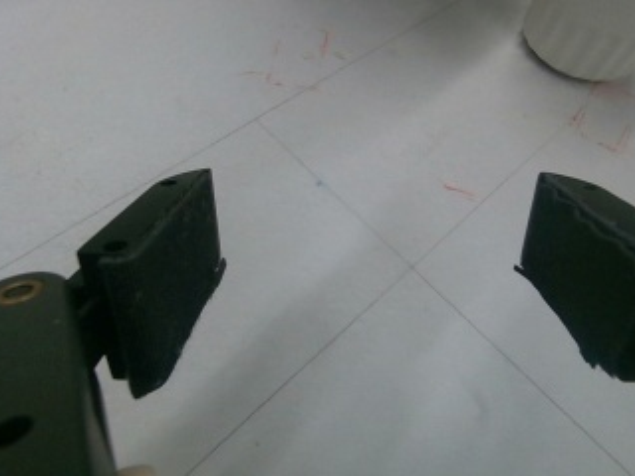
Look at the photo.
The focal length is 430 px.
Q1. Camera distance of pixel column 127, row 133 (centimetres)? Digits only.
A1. 17.9

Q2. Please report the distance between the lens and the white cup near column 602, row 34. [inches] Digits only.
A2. 7.1

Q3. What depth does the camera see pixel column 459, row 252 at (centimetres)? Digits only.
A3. 16.0

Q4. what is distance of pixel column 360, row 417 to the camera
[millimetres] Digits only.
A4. 131

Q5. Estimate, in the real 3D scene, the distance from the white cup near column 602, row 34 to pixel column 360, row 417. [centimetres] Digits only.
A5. 19.0

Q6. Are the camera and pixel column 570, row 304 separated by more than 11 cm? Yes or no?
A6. no

